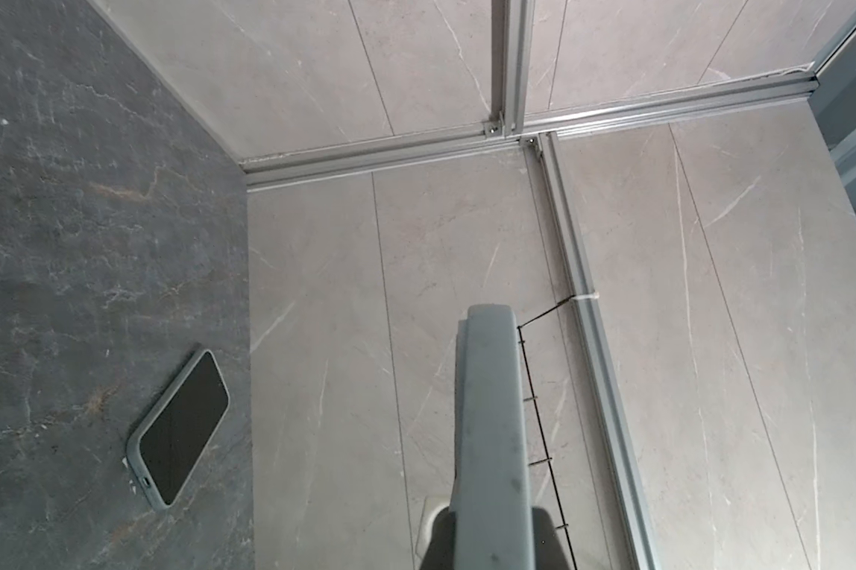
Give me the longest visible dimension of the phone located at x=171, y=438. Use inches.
5.8 inches
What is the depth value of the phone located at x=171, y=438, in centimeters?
46.5 centimeters
